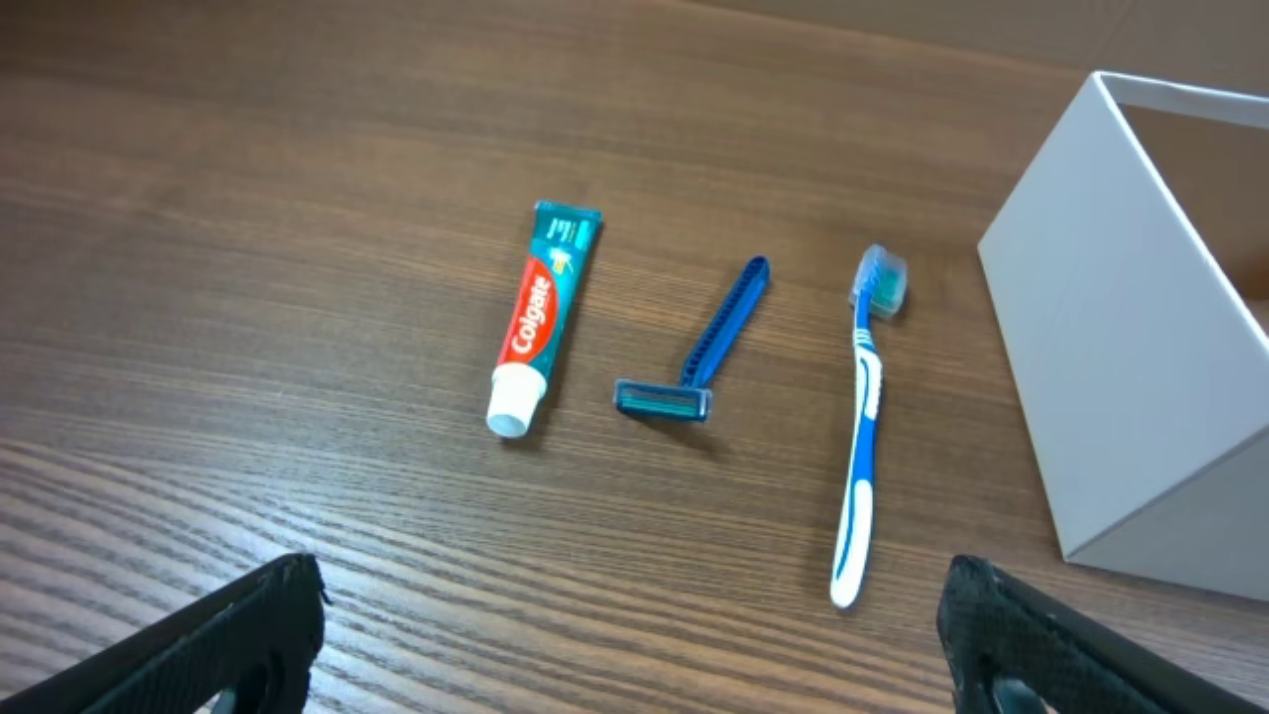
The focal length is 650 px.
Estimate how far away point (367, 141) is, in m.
0.372
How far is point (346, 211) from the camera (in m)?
0.332
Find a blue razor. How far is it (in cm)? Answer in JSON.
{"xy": [645, 399], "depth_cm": 26.0}
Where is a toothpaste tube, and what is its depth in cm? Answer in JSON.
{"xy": [566, 227], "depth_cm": 32.1}
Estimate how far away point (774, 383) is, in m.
0.284
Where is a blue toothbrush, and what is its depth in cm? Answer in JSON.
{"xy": [879, 288], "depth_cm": 31.3}
